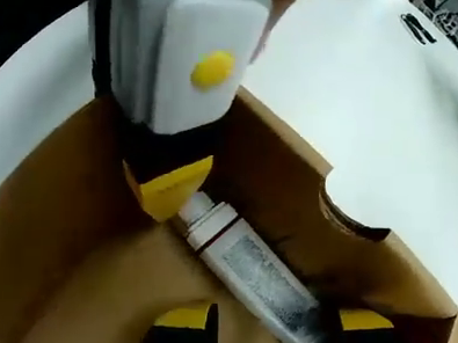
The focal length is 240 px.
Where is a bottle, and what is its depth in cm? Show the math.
Pixel: (225, 241)
Edge pixels: (232, 291), (273, 254)
Span in pixels = √((273 − 232)² + (291 − 254)²) = 55 px
True span ≈ 2.8 cm
Depth = focal length × true span / span in pixels = 240 × 2.8 / 55 = 12.2 cm
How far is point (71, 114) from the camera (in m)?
0.129
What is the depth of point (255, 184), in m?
0.095
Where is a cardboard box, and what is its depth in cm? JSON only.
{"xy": [63, 276], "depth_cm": 9.6}
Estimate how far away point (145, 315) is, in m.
0.112
